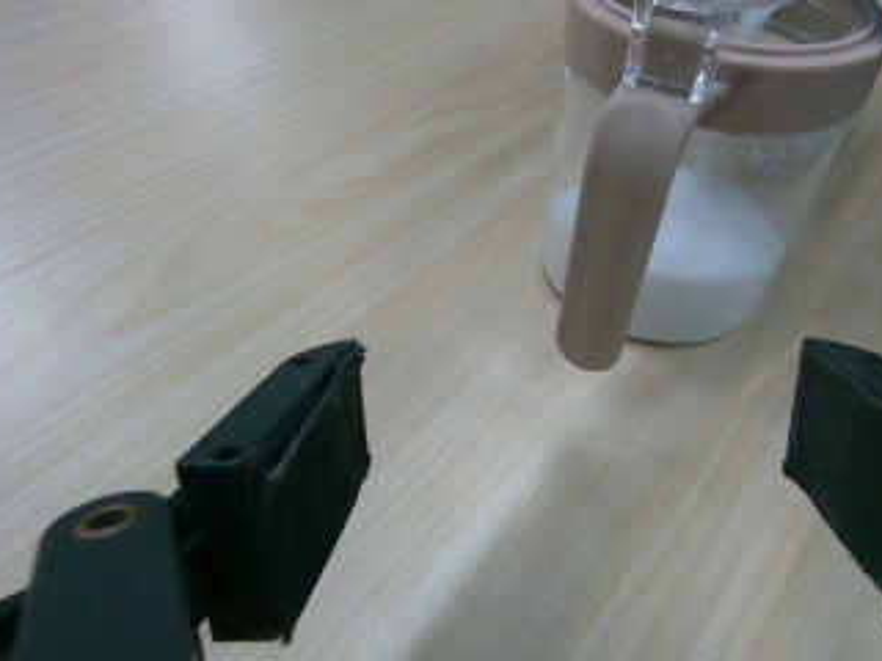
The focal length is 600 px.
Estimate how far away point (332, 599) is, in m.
0.14
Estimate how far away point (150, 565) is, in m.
0.06
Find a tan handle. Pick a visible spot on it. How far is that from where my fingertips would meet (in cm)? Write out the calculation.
Where the fingertips would meet: at (583, 370), depth ≈ 11.4 cm
Tan handle: at (646, 119), depth ≈ 11.4 cm
Ahead = object depth - fingertip depth = 11.4 - 11.4 = 0.0 cm
Right of the fingertips ≈ 1.2 cm
Down from the fingertips ≈ -4.8 cm
Total distance = sqrt(ahead^2 + right^2 + down^2) = sqrt(0.0^2 + 1.2^2 + (-4.8)^2) = 4.9 cm
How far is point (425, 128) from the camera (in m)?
0.27
